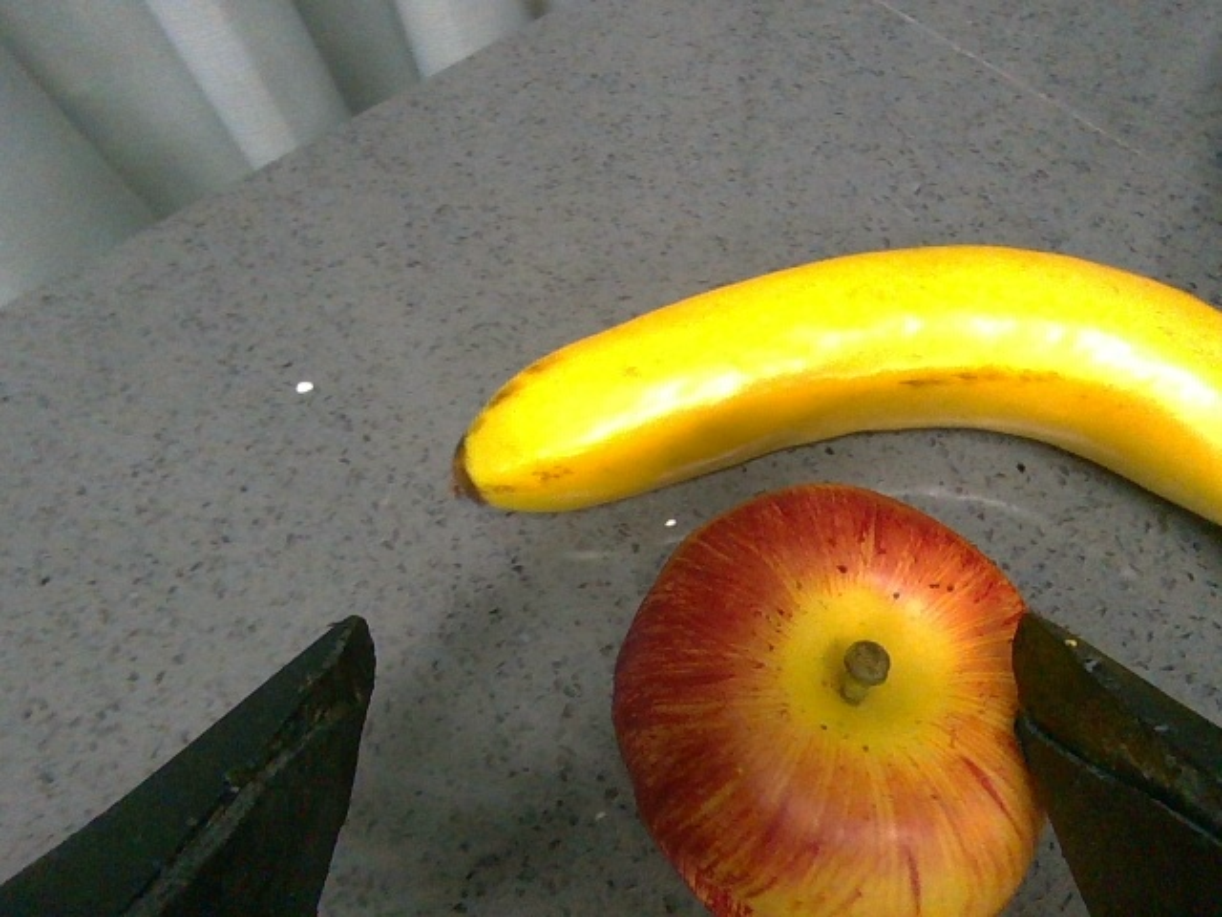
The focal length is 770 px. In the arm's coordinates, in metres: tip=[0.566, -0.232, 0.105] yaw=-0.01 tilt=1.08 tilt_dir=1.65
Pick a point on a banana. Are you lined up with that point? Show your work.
Banana: pixel (1089, 358)
Spot straight below the gripper: (679, 642)
Gap right in the image ≈ 0.086 m
Gap up in the image ≈ 0.069 m
Image right, in the arm's axes = (cos(yaw), sin(yaw)) = (cos(-0.01), sin(-0.01)) = (1.000, -0.010)
Image up, in the arm's axes = (-sin(yaw), cos(yaw)) = (0.010, 1.000)
Move = gap right * image right + gap up * image up = 0.086 * (1.000, -0.010) + 0.069 * (0.010, 1.000) = (0.087, 0.068) m
New position = tip + move = (0.566, -0.232) + (0.087, 0.068) = (0.653, -0.164) m
Distance to move = sqrt(0.087^2 + 0.068^2) = 0.110 m
Lined up (within 0.02 m)? 0.110 >= 0.02, so no
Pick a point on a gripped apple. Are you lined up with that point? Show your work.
Gripped apple: pixel (816, 698)
Spot straight below the gripper: (679, 642)
Gap right in the image ≈ 0.017 m
Gap up in the image ≈ -0.009 m
Image right, in the arm's axes = (cos(yaw), sin(yaw)) = (cos(-0.01), sin(-0.01)) = (1.000, -0.010)
Image up, in the arm's axes = (-sin(yaw), cos(yaw)) = (0.010, 1.000)
Move = gap right * image right + gap up * image up = 0.017 * (1.000, -0.010) + (-0.009) * (0.010, 1.000) = (0.017, -0.009) m
New position = tip + move = (0.566, -0.232) + (0.017, -0.009) = (0.583, -0.241) m
Distance to move = sqrt(0.017^2 + (-0.009)^2) = 0.019 m
Lined up (within 0.02 m)? 0.019 < 0.02, so yes
